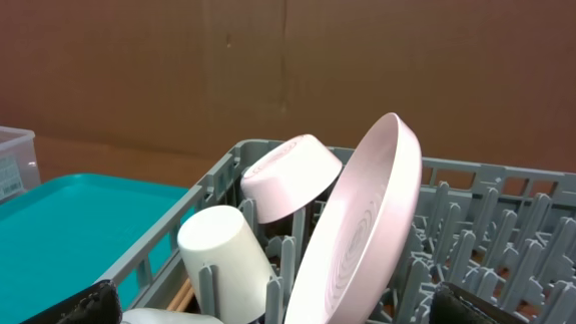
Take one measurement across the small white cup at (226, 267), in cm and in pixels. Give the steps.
True span ≈ 10.1 cm
Endpoints: (198, 212), (253, 320)
Span in pixels = √((253 - 198)² + (320 - 212)²) = 121 px
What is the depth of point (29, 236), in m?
0.415
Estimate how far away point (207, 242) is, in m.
0.249
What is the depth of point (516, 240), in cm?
39.1
